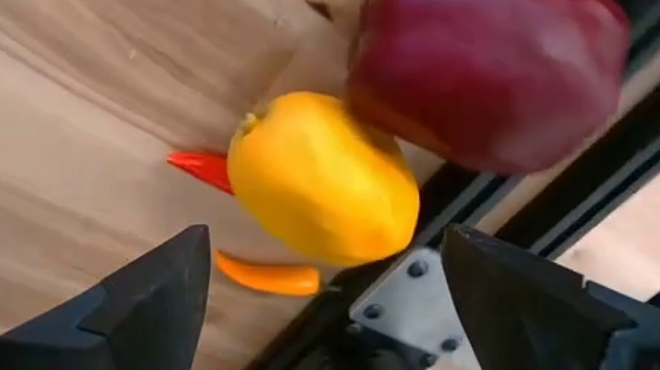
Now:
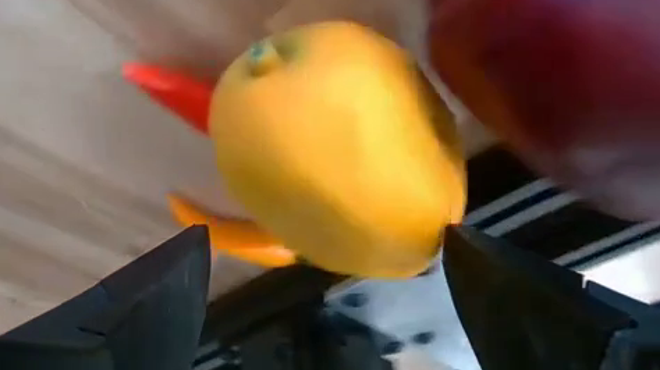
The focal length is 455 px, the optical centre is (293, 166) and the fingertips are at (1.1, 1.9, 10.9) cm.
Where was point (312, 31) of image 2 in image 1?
[276, 100]
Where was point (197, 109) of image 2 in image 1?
[220, 175]
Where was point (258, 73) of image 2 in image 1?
[246, 131]
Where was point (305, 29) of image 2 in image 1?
[272, 100]
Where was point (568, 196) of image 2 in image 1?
[518, 184]
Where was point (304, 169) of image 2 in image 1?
[286, 185]
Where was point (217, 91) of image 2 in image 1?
[228, 155]
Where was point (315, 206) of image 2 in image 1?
[306, 214]
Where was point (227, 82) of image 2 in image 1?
[234, 146]
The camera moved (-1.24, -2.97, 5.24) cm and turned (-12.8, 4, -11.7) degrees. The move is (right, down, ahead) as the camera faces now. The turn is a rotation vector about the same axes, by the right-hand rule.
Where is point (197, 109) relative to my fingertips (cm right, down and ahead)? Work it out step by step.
Same point in image 1: (220, 175)
Lens distortion: small
With the camera's turn undone = (220, 175) rotated by (12.8, -4, 11.7) degrees = (195, 53)
Disparity in y = 53 − 109 = -56 px
Pixels from centre = 53 − 166 = -113 px
Depth = (focal length × move down − pixels from centre × move ahead) ÷ disparity = (455 × (-2.97) − (-113) × 5.24) ÷ (-56) = (-1351.35 − (-592.12)) ÷ (-56) = -759.23 ÷ (-56) = 13.6 cm
Right of the camera = (x − centre x) × depth ÷ focal length = (197 − 293) × 13.6 ÷ 455 = -2.9 cm
Down from the camera = (y − centre y) × depth ÷ focal length = (109 − 166) × 13.6 ÷ 455 = -1.7 cm
From the fingertips = (right, down, depth) − fingertips = (-2.9, -1.7, 13.6) − (1.1, 1.9, 10.9) = (-4.0, -3.6, 2.7) cm
Between the fingers? no
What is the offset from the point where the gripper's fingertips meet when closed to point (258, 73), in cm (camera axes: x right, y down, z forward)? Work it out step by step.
Same point in image 1: (246, 131)
Lens distortion: small
With the camera's turn undone = (246, 131) rotated by (12.8, -4, 11.7) degrees = (230, 12)
Disparity in y = 12 − 73 = -61 px
Pixels from centre = 12 − 166 = -154 px
Depth = (focal length × move down − pixels from centre × move ahead) ÷ disparity = (455 × (-2.97) − (-154) × 5.24) ÷ (-61) = (-1351.35 − (-806.96)) ÷ (-61) = -544.39 ÷ (-61) = 8.9 cm
Right of the camera = (x − centre x) × depth ÷ focal length = (258 − 293) × 8.9 ÷ 455 = -0.7 cm
Down from the camera = (y − centre y) × depth ÷ focal length = (73 − 166) × 8.9 ÷ 455 = -1.8 cm
From the fingertips = (right, down, depth) − fingertips = (-0.7, -1.8, 8.9) − (1.1, 1.9, 10.9) = (-1.8, -3.7, -2.0) cm
Between the fingers? no
